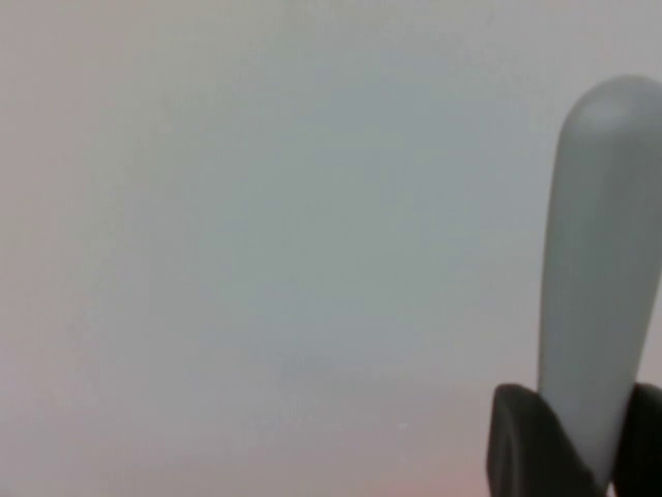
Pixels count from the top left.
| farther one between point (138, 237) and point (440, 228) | Point (138, 237). |
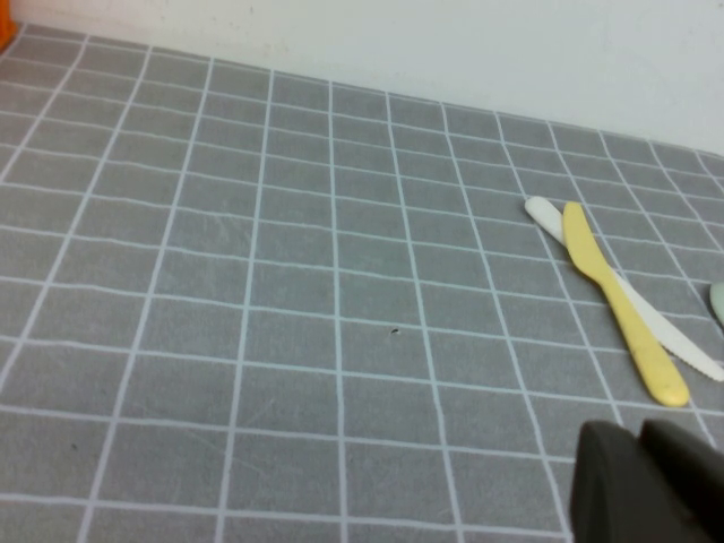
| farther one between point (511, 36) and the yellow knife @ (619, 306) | Point (511, 36). |
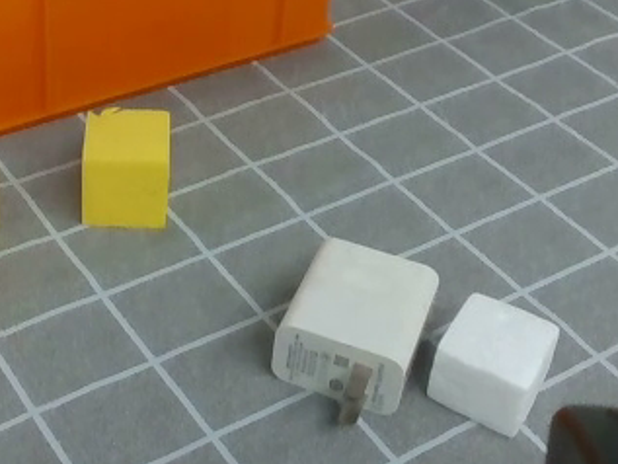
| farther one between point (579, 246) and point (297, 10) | Point (297, 10). |
